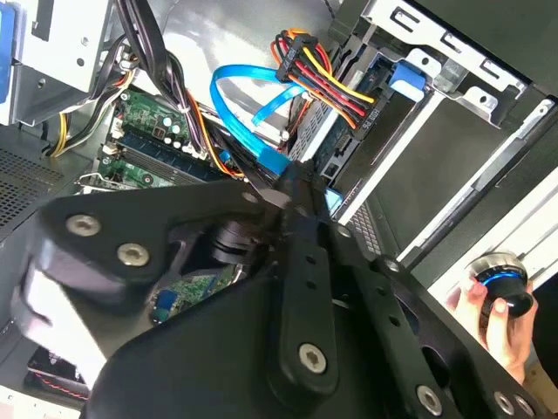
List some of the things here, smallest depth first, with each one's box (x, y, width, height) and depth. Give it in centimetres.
- black wire bundle: [115, 0, 89, 152], 19.1 cm
- open metal computer case: [0, 0, 558, 391], 21.8 cm
- black wire bundle: [90, 35, 36, 65], 24.1 cm
- black wire bundle: [207, 120, 69, 69], 28.1 cm
- green motherboard: [120, 90, 70, 54], 32.1 cm
- black wire bundle: [44, 88, 75, 68], 32.7 cm
- green motherboard: [98, 155, 76, 34], 35.3 cm
- green motherboard: [150, 265, 85, 60], 44.6 cm

